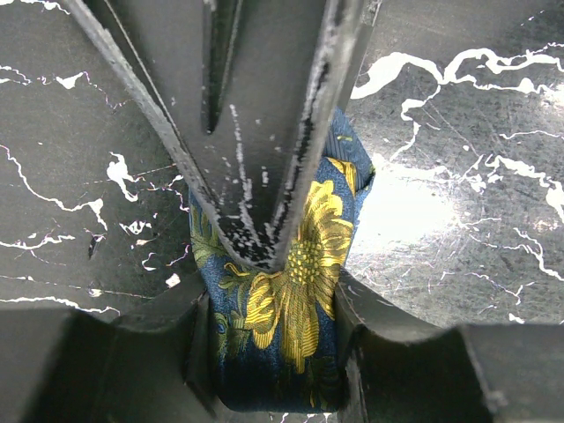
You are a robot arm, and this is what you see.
In terms of distance from the camera, does the point at column 314, row 132 exceed the point at column 394, row 81? Format: JSON
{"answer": false}
Is it more than 3 cm from the camera to the point at column 159, row 105? Format: JSON
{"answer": true}
the depth at the point at column 413, row 219, in cm? Format: JSON
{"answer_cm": 16}
Where along the depth axis is the point at column 409, row 279, counting from the camera, in cm? Format: JSON
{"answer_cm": 16}
